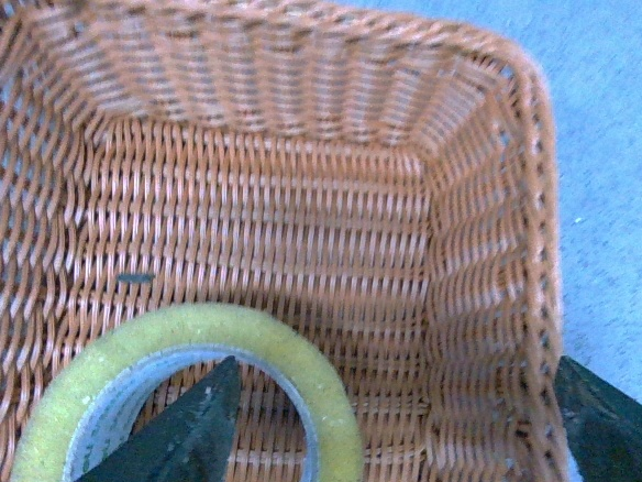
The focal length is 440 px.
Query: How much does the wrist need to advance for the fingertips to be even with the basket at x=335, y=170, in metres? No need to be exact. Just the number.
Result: 0.15
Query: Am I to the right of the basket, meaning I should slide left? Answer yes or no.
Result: yes
